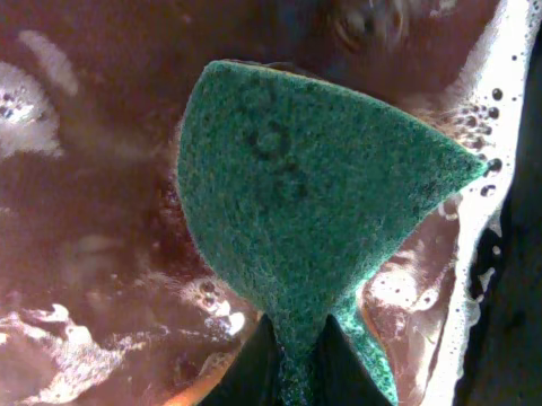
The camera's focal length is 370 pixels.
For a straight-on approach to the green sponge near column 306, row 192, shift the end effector 3 mm right and 40 mm up.
